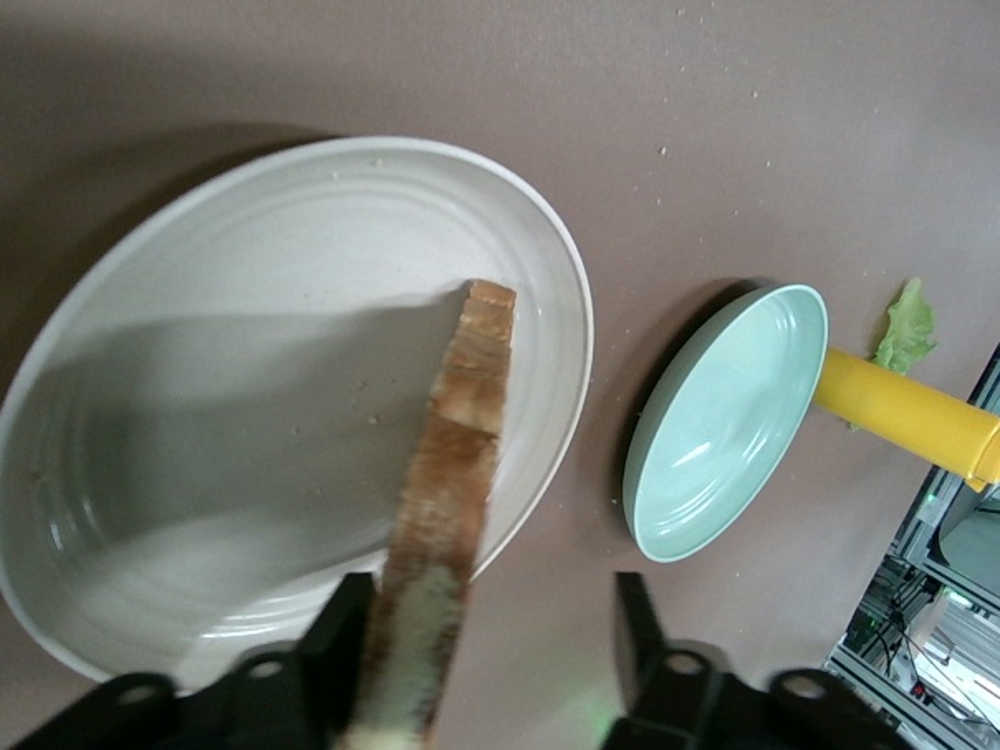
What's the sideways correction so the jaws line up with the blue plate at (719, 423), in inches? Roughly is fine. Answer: About 5 in right.
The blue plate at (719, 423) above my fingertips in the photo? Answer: Yes.
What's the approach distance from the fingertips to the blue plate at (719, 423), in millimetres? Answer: Still 287 mm.
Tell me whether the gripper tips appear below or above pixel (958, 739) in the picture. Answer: The gripper tips appear above pixel (958, 739) in the picture.
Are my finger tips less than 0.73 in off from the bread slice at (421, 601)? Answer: No.
